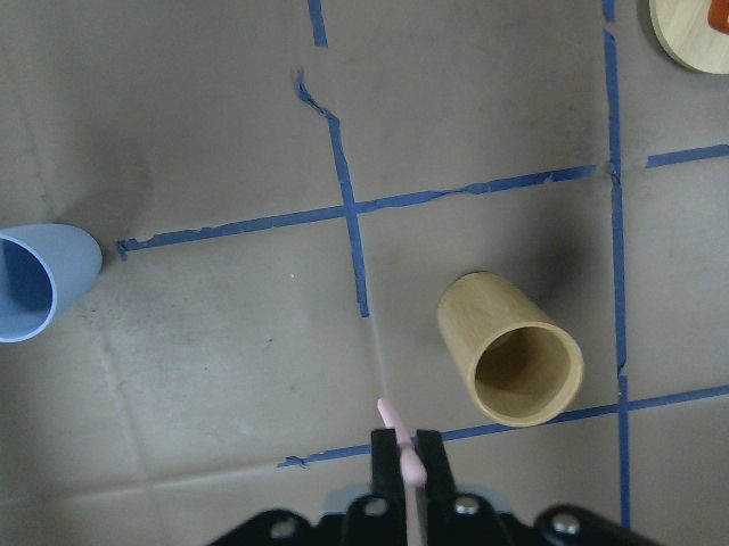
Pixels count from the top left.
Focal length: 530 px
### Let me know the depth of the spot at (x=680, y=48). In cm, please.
42.8

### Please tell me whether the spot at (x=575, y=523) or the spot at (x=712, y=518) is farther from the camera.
spot at (x=712, y=518)

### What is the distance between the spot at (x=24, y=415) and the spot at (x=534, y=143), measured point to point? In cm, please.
53.6

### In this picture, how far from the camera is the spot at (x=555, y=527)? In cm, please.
10.4

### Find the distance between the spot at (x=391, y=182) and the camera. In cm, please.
45.7

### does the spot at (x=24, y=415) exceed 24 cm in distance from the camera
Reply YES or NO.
YES

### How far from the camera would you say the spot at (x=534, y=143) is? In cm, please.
45.4

